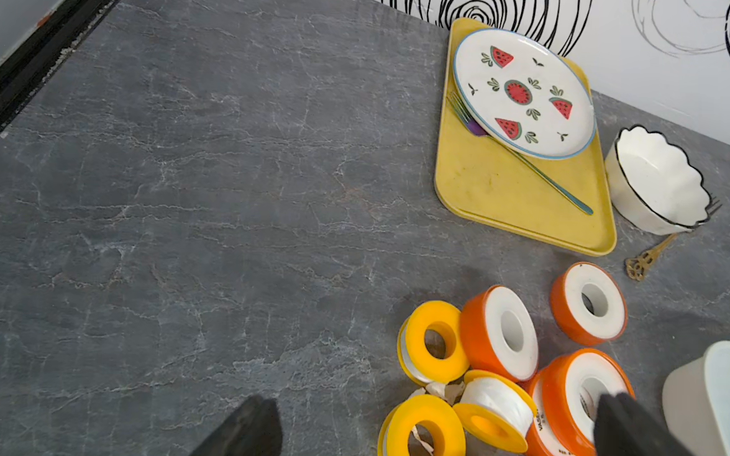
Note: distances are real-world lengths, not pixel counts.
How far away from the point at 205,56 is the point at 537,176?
37.5 centimetres

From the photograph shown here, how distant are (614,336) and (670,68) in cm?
43.1

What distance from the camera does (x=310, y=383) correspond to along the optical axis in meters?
0.328

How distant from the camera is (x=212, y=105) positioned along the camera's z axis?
41.0cm

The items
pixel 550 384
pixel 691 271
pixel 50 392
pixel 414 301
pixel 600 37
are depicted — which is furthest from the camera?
pixel 600 37

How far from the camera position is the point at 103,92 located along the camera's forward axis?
1.288 ft

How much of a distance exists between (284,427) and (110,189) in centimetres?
21.4

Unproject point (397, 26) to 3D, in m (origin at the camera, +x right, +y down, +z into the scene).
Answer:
(0.044, -0.247, 0.522)

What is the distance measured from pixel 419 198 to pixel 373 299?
10.8 centimetres

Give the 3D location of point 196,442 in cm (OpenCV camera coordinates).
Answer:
(-10.2, 12.4, 30.2)

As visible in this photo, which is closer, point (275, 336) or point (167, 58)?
point (275, 336)

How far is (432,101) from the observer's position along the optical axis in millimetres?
478

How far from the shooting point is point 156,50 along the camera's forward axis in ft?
1.389

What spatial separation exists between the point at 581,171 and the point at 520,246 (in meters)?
0.148

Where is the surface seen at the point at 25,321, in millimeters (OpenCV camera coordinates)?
(-209, 52, 313)

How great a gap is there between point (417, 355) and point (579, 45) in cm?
49.1

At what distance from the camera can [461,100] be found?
0.469m

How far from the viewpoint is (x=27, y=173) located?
35.2 centimetres

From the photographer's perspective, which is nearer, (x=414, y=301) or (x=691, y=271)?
(x=414, y=301)

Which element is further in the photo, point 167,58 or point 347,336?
point 167,58

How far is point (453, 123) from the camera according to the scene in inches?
18.33

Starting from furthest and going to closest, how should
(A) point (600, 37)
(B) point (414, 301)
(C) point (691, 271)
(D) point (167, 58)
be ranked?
1. (A) point (600, 37)
2. (C) point (691, 271)
3. (D) point (167, 58)
4. (B) point (414, 301)

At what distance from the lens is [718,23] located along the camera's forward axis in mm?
478
